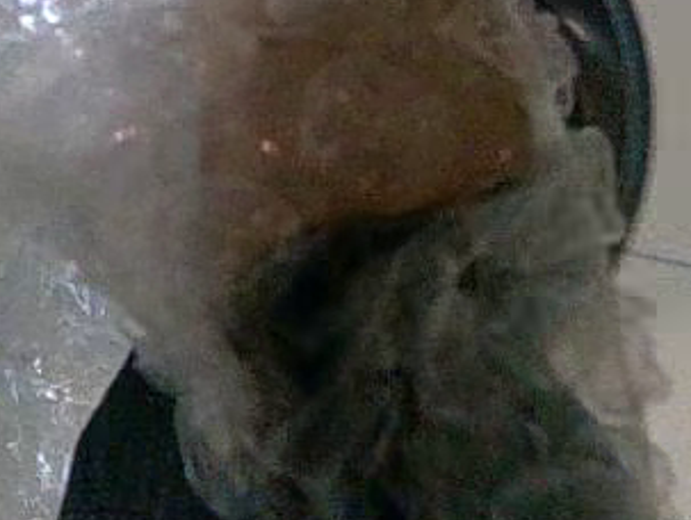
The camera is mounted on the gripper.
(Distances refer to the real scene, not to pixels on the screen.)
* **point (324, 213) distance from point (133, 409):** 2 cm
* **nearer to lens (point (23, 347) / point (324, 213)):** point (324, 213)
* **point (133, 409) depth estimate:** 7 cm
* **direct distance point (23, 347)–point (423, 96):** 7 cm
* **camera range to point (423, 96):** 7 cm
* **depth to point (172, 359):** 7 cm
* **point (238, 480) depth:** 7 cm
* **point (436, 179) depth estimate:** 7 cm
